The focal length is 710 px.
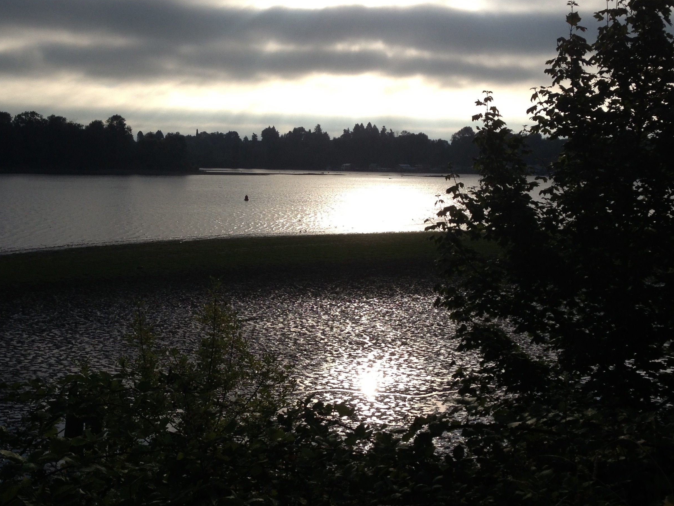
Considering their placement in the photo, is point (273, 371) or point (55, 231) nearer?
point (273, 371)

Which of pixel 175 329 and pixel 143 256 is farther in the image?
pixel 143 256

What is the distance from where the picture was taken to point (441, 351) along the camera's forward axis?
54.2 ft

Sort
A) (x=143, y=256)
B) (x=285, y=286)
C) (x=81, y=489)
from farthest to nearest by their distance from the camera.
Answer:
1. (x=143, y=256)
2. (x=285, y=286)
3. (x=81, y=489)

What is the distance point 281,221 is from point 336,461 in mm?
56241

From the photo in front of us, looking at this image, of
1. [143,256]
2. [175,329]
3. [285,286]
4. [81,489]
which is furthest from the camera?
[143,256]

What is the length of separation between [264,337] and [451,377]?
5.14 metres

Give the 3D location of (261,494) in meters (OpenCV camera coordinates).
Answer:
(-0.52, 1.67, 4.90)

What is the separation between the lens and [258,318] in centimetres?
1984

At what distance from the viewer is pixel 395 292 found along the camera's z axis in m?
24.0

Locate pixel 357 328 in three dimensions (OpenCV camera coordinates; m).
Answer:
(0.52, 1.98, 18.70)

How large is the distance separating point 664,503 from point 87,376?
4.20m

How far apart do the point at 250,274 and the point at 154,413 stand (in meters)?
21.0

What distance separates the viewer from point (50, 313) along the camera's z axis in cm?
1990

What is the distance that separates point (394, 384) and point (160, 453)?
9426 millimetres

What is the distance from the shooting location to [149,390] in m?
5.63

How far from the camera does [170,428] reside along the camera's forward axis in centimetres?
932

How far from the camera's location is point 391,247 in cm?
3439

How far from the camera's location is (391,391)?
13.4 metres

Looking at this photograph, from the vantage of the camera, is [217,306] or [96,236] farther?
[96,236]

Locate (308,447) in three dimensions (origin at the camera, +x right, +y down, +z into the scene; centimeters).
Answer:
(-21, 144, 529)

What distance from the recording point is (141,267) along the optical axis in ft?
90.3

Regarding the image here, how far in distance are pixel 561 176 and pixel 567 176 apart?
0.10m
